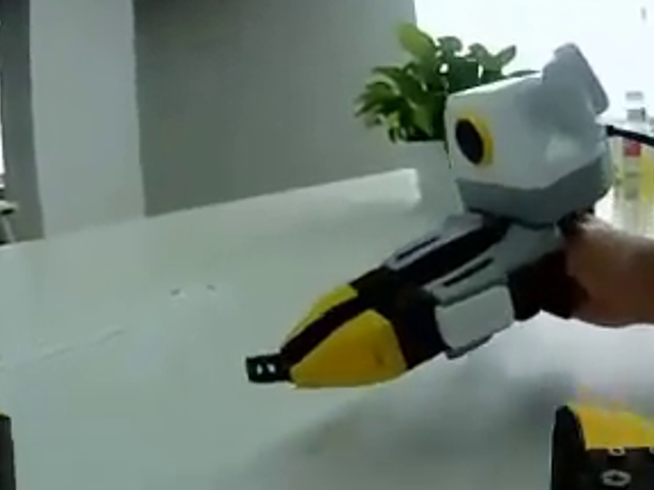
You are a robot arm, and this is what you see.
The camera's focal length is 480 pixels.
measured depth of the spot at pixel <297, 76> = 2.72 m
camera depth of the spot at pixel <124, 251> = 0.65 m
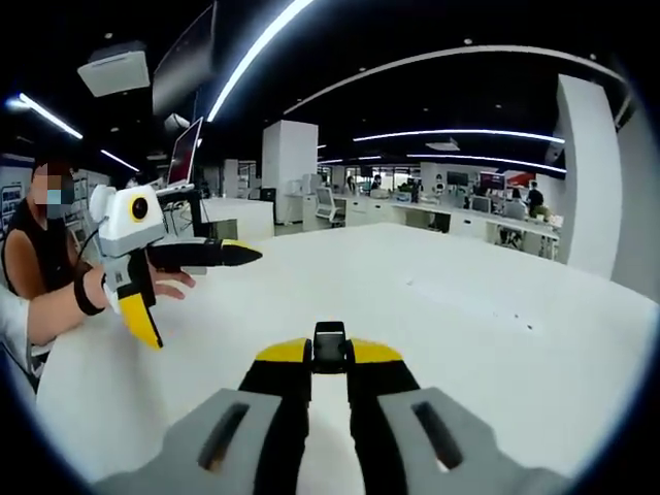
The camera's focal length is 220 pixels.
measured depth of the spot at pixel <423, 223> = 3.03 m
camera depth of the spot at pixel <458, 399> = 0.13 m
